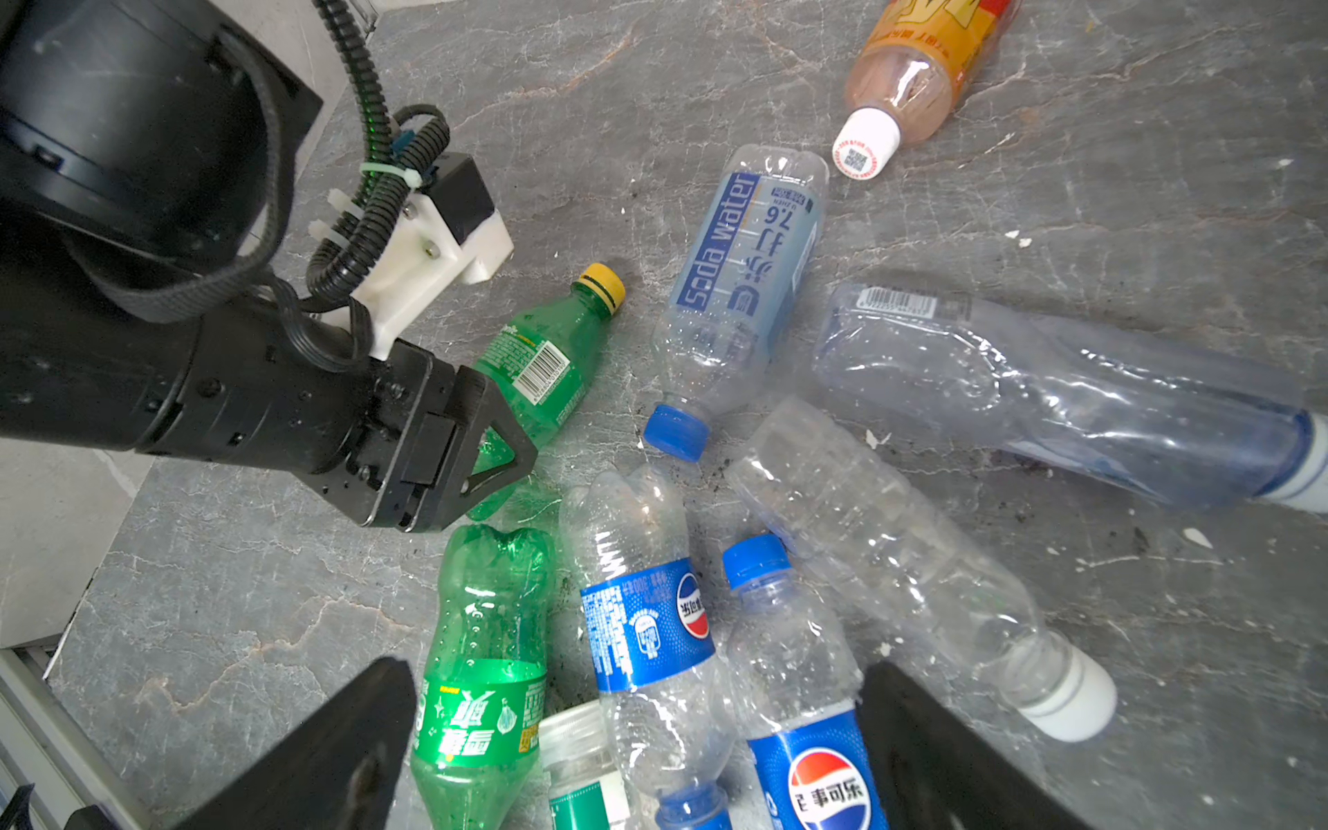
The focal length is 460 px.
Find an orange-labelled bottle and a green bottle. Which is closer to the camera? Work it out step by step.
Orange-labelled bottle: at (920, 59), depth ≈ 23.6 cm
Green bottle: at (481, 689), depth ≈ 21.4 cm
Comparison: 21.4 < 23.6
Answer: green bottle
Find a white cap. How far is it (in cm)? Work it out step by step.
Position in the image: (869, 136)
Opposite edges: (842, 127), (889, 159)
Span in pixels = √((889 − 842)² + (159 − 127)²) = 57 px
Real span ≈ 3.0 cm
Depth = focal length × real span / span in pixels = 460 × 3.0 / 57 = 24.2 cm
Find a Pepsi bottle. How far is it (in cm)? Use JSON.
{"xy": [790, 658], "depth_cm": 18.8}
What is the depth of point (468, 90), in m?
0.439
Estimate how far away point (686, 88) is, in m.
0.351
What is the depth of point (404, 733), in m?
0.090
